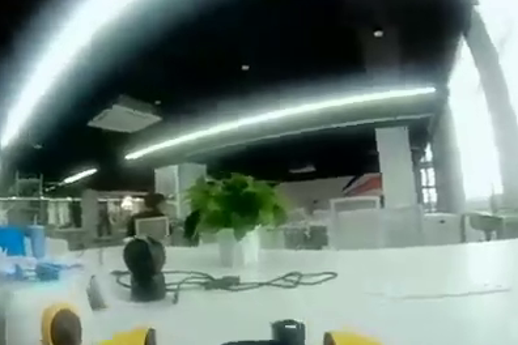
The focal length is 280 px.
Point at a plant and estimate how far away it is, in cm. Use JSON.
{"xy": [240, 203], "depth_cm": 86.3}
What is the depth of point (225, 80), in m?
3.063
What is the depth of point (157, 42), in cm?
222.3
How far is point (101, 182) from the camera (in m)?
4.621
